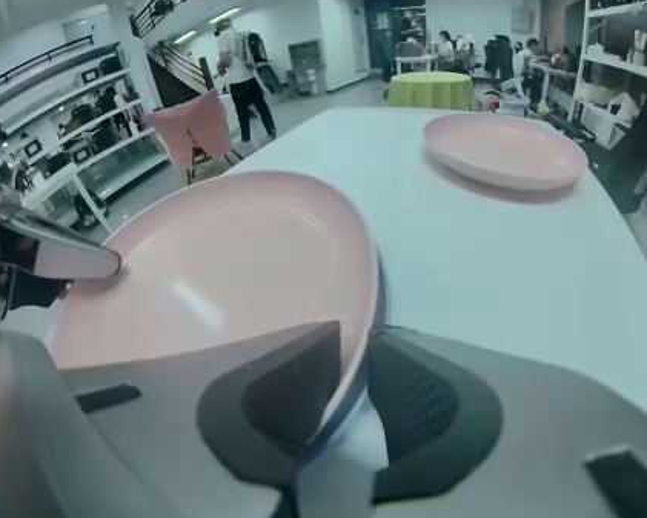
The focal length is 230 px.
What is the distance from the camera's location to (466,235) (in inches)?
7.78

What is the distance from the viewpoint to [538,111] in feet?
4.638

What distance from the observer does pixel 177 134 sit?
1623 millimetres

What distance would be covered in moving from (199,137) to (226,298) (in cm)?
210.3

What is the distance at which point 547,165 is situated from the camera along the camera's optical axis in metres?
0.234

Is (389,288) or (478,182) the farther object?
(478,182)

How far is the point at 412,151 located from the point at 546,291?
0.913 feet

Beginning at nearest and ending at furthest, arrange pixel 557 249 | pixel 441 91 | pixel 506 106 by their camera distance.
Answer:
pixel 557 249 < pixel 441 91 < pixel 506 106

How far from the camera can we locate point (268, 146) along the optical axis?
460mm

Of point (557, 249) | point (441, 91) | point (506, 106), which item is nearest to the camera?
point (557, 249)

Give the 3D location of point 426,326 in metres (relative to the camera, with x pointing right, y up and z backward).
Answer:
(0.072, -0.051, -0.158)

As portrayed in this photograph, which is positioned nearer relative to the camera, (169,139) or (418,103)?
(418,103)

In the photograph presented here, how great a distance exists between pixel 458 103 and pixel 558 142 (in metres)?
1.348

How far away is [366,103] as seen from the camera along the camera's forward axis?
11.525 ft

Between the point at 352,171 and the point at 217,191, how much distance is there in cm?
19.4

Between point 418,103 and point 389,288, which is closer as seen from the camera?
point 389,288

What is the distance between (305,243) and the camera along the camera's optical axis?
0.171m

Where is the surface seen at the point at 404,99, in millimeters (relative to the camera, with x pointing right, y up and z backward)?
(548, 1087, -1277)

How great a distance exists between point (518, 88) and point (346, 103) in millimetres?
3017

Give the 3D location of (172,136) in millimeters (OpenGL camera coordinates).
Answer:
(-1324, 976, -1642)

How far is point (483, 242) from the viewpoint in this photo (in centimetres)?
18.8

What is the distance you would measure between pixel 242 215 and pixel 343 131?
1.159 ft

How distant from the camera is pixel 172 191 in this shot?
2334 mm
